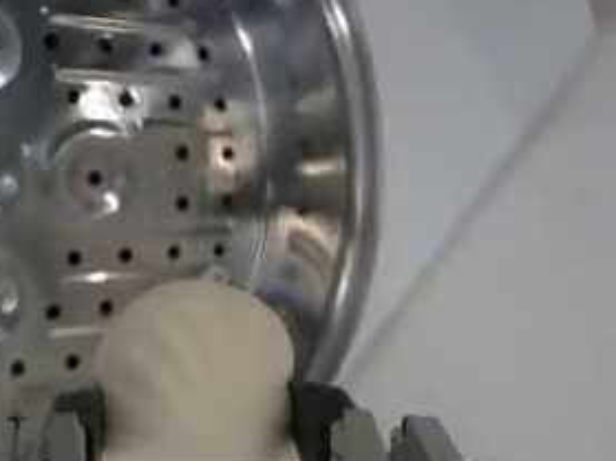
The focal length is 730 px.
**Question:** Report the depth value at the spot at pixel column 140, row 193.
**Answer:** Approx. 32.3 centimeters

**Question:** Report the depth value at the baozi at pixel column 202, row 378.
**Answer:** Approx. 22.5 centimeters

**Question:** Report the depth value at the spot at pixel column 272, row 270.
**Answer:** Approx. 34.4 centimeters

**Question:** Report the depth value at the spot at pixel column 420, row 69.
**Answer:** Approx. 62.8 centimeters

**Question:** Report the depth value at the spot at pixel column 230, row 197.
**Answer:** Approx. 34.8 centimeters

**Question:** Report the depth value at the spot at pixel column 334, row 133.
**Answer:** Approx. 31.9 centimeters

